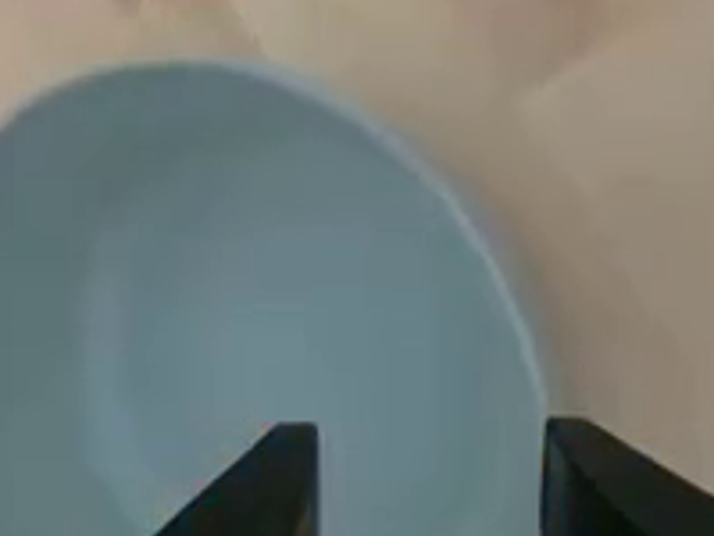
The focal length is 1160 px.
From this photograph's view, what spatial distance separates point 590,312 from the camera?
261 mm

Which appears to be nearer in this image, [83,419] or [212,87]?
[212,87]

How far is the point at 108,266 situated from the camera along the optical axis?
0.296 meters

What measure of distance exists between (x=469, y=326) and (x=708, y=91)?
0.241 feet

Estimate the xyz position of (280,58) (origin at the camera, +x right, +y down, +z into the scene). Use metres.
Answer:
(-0.019, -0.050, 0.275)

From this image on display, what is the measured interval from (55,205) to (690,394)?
153 mm

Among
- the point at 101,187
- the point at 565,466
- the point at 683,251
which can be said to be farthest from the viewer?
the point at 101,187

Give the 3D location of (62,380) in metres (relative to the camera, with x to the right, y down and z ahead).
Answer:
(-0.077, 0.029, 0.300)

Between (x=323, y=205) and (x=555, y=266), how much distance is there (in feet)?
0.185

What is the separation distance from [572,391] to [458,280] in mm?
36

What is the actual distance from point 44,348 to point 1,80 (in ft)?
0.245

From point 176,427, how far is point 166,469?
0.50 inches

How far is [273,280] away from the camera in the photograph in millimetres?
285

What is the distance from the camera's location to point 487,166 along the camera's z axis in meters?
0.265

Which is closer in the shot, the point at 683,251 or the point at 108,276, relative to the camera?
the point at 683,251

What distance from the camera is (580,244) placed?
26.0 centimetres

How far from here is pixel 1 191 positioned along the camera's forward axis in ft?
0.857

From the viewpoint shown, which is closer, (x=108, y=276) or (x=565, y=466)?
(x=565, y=466)

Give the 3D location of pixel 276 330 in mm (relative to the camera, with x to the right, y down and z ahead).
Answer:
(-20, 15, 287)

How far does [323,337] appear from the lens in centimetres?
28.3

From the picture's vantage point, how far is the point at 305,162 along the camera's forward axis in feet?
0.900

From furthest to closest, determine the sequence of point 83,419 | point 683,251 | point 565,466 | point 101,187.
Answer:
point 83,419 → point 101,187 → point 683,251 → point 565,466

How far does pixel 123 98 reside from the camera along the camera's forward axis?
25.5 cm
